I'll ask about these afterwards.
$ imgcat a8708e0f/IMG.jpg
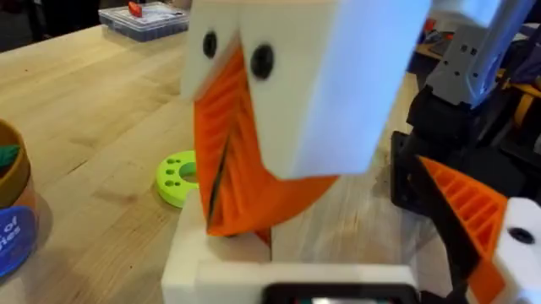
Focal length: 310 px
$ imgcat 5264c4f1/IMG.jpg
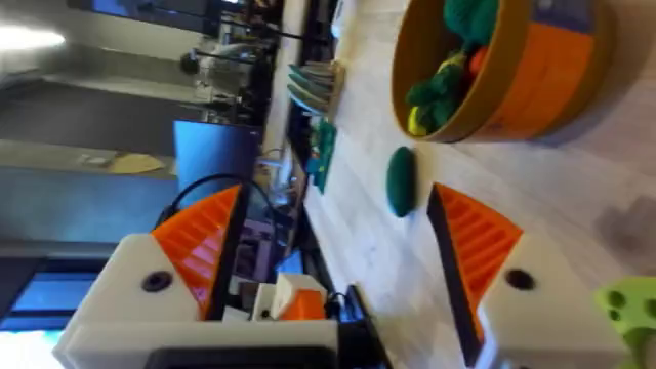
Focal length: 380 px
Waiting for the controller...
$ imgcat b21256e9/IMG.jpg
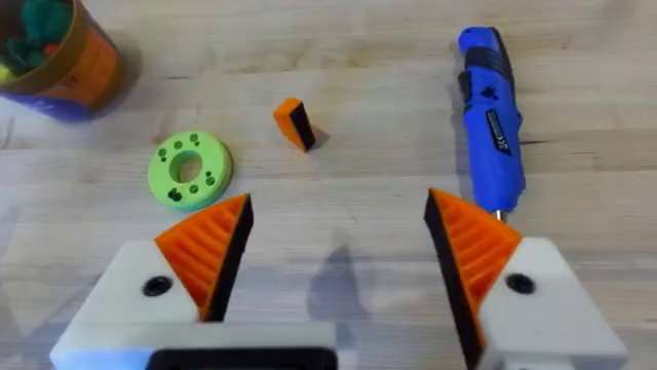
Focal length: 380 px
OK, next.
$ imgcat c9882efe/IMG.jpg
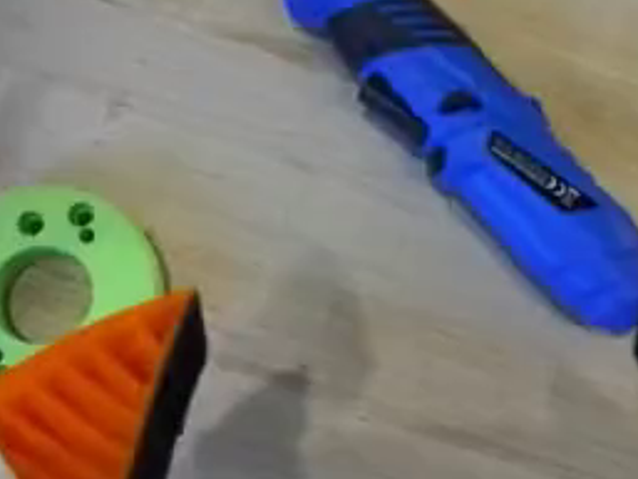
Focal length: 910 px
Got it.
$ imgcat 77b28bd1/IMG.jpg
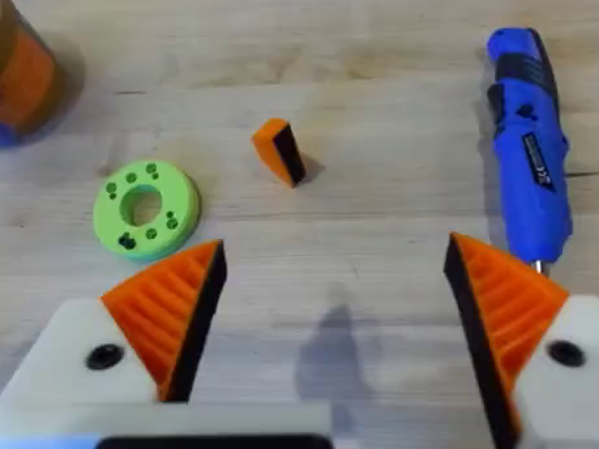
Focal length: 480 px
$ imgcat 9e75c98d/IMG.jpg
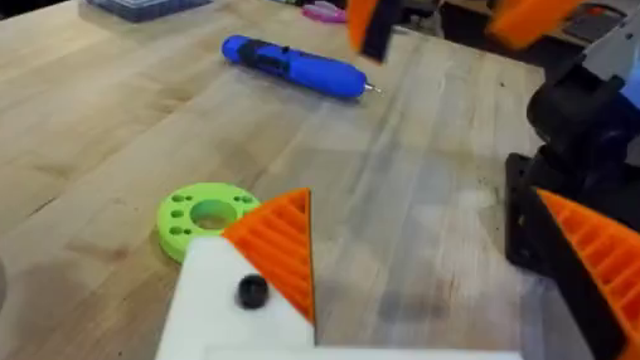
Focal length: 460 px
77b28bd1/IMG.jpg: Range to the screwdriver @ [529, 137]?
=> 14.0 inches.
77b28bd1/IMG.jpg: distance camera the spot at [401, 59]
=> 17.5 inches.
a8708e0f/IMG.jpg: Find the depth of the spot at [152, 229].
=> 12.7 inches.
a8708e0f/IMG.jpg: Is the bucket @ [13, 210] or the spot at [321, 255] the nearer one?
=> The bucket @ [13, 210].
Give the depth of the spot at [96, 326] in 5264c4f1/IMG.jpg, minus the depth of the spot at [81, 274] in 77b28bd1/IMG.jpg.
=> -12.3 inches.
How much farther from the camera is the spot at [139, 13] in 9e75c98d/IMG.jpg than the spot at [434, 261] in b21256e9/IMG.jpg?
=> 13.2 inches.
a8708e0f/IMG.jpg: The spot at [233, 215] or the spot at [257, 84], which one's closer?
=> The spot at [257, 84].
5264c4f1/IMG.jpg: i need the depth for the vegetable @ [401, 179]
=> 18.2 inches.
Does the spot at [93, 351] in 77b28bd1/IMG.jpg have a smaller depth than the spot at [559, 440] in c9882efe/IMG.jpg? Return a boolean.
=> True
